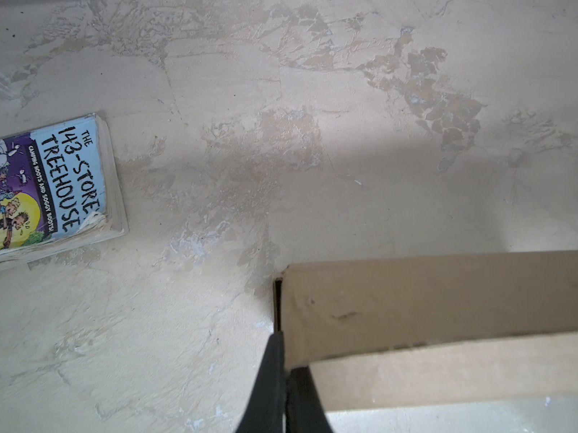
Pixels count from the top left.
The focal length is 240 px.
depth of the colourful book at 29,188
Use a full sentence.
From the viewpoint of this photo, the colourful book at 29,188 is 23.5 cm away.
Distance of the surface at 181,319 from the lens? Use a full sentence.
The camera is separated from the surface at 181,319 by 25.2 cm.
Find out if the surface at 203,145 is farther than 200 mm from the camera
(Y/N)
Y
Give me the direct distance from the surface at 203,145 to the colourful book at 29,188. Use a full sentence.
The segment joining the surface at 203,145 and the colourful book at 29,188 has a length of 17.3 cm.
